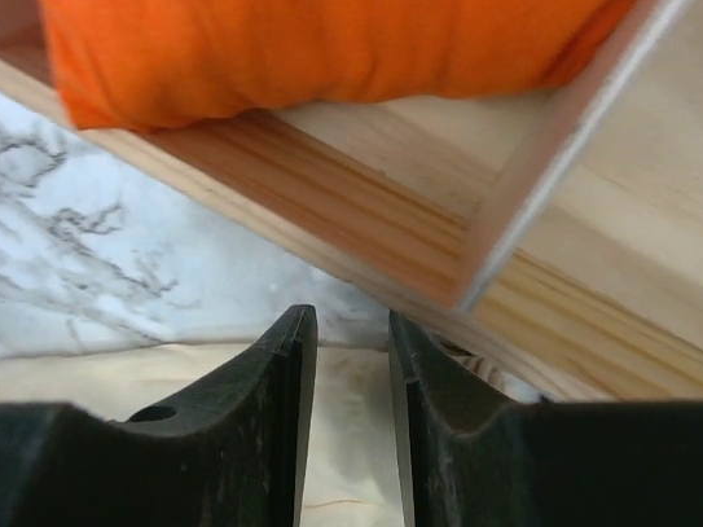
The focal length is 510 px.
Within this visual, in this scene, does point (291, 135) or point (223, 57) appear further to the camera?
point (291, 135)

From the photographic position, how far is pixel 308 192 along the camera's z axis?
11.2 centimetres

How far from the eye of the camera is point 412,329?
11.8 centimetres

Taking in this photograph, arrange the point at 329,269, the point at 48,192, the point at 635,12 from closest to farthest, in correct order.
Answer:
the point at 635,12 < the point at 329,269 < the point at 48,192

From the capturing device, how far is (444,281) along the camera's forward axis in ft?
0.348

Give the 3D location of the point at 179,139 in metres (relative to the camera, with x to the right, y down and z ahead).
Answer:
(-0.036, -0.026, 0.107)

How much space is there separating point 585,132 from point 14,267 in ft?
0.688

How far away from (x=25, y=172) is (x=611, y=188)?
0.612 ft

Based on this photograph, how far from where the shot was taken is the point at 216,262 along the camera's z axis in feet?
0.565

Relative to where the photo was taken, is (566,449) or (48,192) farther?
(48,192)

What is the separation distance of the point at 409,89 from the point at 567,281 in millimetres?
72

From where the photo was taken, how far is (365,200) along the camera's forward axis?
0.400 feet

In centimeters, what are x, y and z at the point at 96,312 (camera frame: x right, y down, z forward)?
(-9.9, 1.9, 20.0)

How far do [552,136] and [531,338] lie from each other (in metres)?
0.041

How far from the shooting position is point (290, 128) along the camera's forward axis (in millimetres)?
136

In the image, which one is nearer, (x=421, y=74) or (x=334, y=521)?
(x=421, y=74)

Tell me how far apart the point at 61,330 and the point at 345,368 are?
12.2 cm

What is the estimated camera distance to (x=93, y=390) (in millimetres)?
220

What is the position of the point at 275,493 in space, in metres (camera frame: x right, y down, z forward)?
(-0.013, 0.040, 0.089)

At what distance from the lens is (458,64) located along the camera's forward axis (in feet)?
0.281

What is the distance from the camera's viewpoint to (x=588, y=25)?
0.080m

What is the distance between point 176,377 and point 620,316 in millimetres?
156

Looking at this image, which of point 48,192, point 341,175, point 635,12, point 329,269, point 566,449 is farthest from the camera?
point 48,192
